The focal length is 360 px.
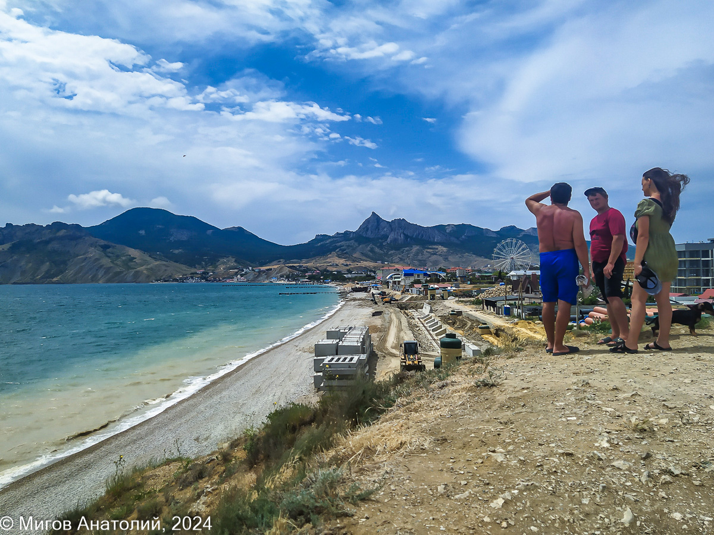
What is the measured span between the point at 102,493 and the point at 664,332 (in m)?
11.7

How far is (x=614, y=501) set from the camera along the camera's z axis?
251 centimetres

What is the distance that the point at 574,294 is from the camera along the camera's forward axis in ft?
19.0

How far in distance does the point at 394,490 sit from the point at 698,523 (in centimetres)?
200

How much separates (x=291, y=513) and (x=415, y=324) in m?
33.1

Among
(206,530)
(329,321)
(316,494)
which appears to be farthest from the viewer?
(329,321)

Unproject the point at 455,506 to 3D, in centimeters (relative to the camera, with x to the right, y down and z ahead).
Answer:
(74, 180, 270)

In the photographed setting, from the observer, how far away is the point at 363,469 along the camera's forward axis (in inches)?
138

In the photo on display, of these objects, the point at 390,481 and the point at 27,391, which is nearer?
the point at 390,481

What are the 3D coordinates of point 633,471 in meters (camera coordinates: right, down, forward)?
(2.13, 1.57, 2.76)

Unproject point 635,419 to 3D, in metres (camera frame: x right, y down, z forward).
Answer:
(2.58, 1.42, 3.33)

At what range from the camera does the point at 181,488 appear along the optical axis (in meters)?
6.68

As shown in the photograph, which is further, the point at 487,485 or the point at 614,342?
the point at 614,342

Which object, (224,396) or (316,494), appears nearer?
(316,494)

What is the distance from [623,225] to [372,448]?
5240 mm

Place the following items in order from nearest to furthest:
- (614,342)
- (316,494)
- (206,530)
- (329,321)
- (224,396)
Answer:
(316,494) → (206,530) → (614,342) → (224,396) → (329,321)

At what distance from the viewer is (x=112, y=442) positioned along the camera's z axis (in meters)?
11.2

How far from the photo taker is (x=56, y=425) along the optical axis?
12.8 meters

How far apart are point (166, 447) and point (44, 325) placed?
46172 millimetres

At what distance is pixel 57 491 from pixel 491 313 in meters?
34.4

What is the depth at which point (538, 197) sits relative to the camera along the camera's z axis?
6.31 metres

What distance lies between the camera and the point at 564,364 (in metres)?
5.48

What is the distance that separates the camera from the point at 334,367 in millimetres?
12312
